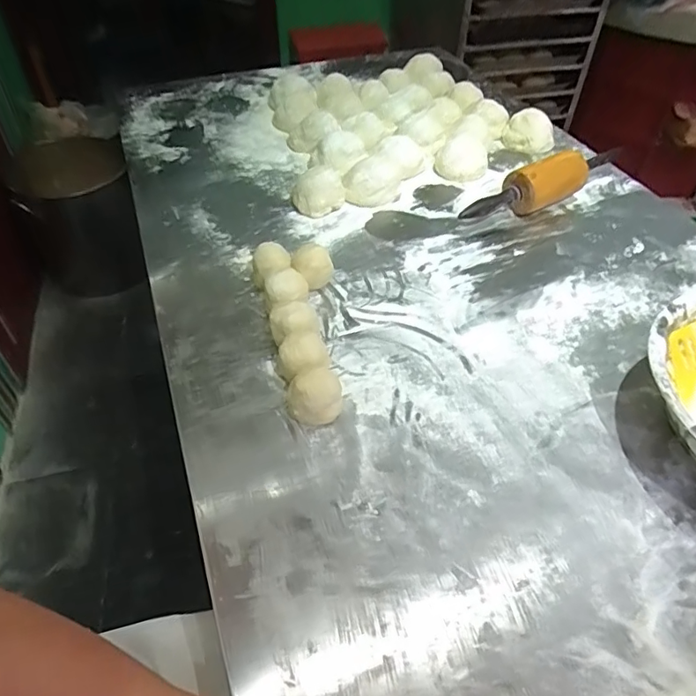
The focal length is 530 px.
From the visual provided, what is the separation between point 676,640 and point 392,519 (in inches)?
9.39

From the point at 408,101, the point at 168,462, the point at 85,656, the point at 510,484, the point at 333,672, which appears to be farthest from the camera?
the point at 168,462

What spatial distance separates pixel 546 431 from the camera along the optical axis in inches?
21.54

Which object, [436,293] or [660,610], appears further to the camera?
[436,293]

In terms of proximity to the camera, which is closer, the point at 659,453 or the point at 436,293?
the point at 659,453

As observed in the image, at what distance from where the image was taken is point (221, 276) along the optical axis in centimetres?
73.6

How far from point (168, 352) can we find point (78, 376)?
1.103m

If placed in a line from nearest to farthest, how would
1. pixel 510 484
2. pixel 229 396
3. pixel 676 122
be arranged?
pixel 510 484 → pixel 229 396 → pixel 676 122

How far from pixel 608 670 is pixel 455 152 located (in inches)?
30.31

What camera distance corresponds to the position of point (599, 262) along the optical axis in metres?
0.744

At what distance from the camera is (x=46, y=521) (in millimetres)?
1355

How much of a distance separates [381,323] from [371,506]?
0.245 meters

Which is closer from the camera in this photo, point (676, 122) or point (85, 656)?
point (85, 656)

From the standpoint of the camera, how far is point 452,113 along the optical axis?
38.94 inches

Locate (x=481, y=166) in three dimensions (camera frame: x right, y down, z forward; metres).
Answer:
(0.229, -0.311, 0.909)

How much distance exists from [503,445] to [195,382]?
0.334 m

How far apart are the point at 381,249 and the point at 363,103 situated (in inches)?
16.30

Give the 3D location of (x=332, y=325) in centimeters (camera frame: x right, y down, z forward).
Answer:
(-1.9, -2.8, 65.2)

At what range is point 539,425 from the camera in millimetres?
551

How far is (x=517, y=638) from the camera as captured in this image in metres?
0.414

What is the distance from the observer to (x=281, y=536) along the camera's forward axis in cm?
46.7

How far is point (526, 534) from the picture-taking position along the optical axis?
1.540ft

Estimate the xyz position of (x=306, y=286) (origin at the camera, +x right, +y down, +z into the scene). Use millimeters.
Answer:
(-51, -75, 647)
